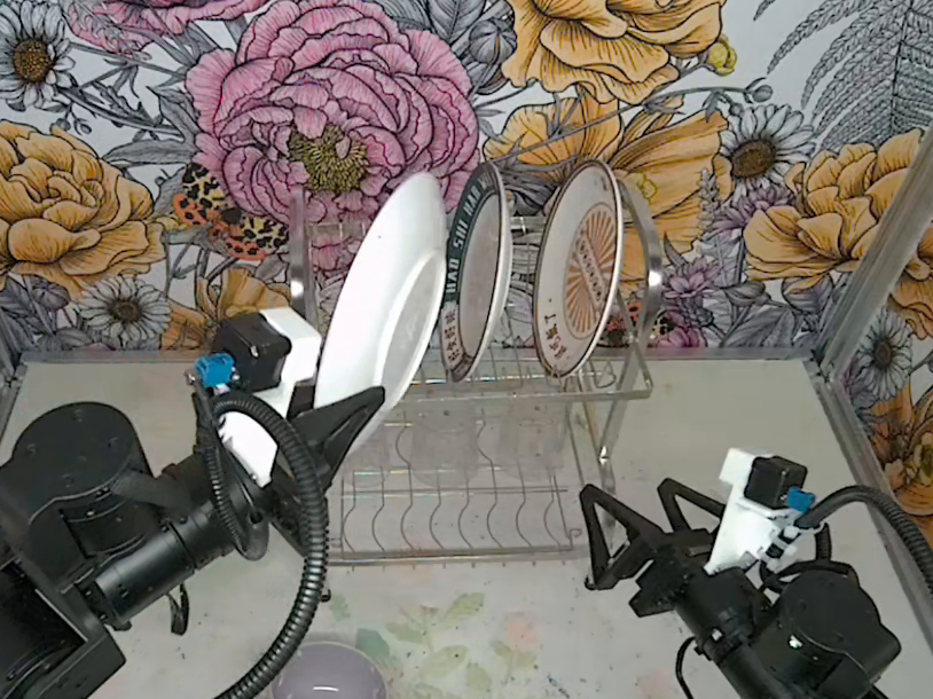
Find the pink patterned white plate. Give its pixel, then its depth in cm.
(573, 264), 86.3 cm
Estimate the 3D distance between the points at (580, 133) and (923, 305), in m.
0.485
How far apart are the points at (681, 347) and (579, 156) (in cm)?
38.5
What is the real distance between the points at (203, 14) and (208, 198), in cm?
22.6
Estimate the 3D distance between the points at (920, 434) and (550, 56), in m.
0.659
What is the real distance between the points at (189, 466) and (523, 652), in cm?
58.3
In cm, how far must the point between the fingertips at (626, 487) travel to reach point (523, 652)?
31.2
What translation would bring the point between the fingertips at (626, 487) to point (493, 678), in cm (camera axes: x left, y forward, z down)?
8.1, 22.1, 21.8
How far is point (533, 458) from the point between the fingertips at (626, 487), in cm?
32.8
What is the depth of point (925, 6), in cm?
92.1
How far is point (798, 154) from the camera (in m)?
1.056
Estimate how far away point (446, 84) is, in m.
0.984
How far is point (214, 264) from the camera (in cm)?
117.1
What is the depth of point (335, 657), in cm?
86.3
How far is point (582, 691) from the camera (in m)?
0.925
